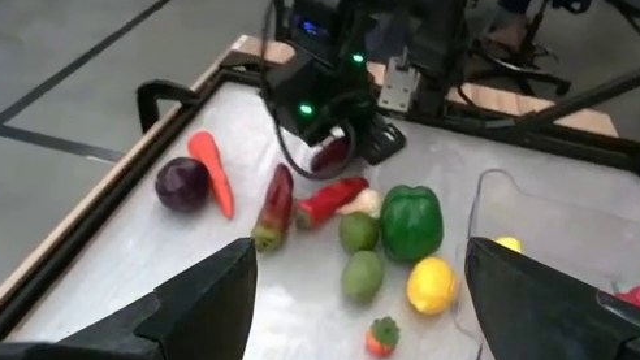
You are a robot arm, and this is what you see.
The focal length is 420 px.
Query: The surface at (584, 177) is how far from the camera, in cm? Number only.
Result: 67.1
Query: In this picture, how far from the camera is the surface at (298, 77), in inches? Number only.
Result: 17.4
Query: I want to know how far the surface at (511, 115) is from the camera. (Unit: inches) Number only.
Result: 29.2
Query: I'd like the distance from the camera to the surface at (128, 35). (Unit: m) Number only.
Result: 2.672
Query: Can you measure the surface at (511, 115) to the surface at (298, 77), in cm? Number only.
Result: 47.2
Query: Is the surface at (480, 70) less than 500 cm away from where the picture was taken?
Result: Yep.
